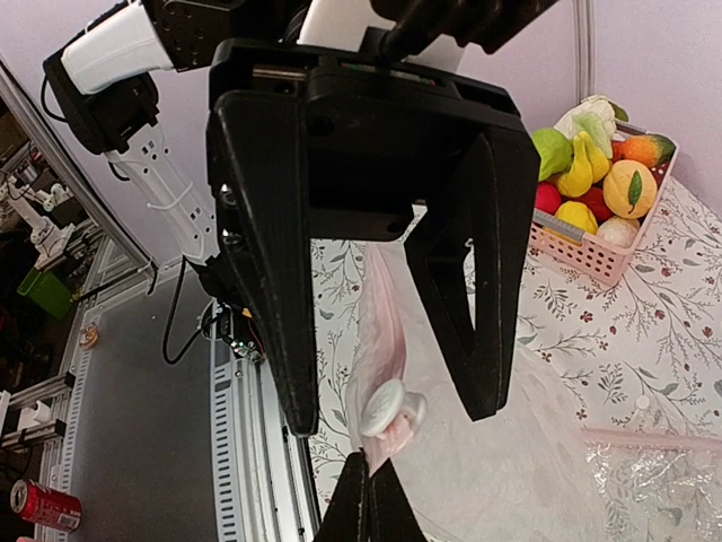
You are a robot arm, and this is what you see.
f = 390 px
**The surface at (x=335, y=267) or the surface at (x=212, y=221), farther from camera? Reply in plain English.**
The surface at (x=335, y=267) is further away.

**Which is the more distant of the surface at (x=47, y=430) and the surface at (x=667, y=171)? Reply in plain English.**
It would be the surface at (x=47, y=430).

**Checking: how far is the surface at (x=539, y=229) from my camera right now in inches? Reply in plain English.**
Its depth is about 18.9 inches.

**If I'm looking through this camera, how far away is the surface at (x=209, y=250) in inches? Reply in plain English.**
It's about 18.3 inches away.

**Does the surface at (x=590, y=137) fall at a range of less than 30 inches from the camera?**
Yes

